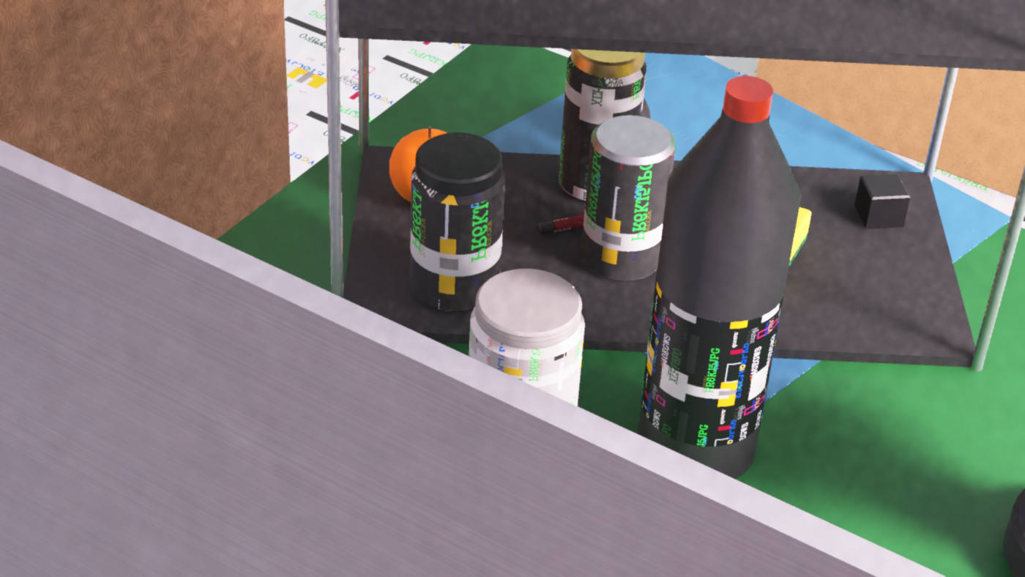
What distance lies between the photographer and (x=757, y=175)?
1172 mm

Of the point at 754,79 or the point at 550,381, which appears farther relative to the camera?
the point at 550,381

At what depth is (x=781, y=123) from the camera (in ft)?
5.553

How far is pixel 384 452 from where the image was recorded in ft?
3.551

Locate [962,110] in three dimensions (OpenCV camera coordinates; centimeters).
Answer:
(71.0, -28.0, 290.5)

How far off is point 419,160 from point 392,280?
13.2 cm

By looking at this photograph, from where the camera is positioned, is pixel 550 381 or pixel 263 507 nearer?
pixel 263 507

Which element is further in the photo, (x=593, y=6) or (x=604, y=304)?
(x=604, y=304)

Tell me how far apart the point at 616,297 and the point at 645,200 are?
8.7cm

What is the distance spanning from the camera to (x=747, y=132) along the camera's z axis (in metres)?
1.165

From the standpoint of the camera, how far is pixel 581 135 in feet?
4.992

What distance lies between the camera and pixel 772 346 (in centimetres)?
127.0

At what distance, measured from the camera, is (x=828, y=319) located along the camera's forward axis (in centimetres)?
146.1

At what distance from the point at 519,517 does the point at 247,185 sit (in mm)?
1062

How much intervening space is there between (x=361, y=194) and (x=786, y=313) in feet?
1.225

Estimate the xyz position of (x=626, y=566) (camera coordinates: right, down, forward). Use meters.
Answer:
(0.063, 0.153, 1.015)

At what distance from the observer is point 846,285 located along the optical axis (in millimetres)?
1495
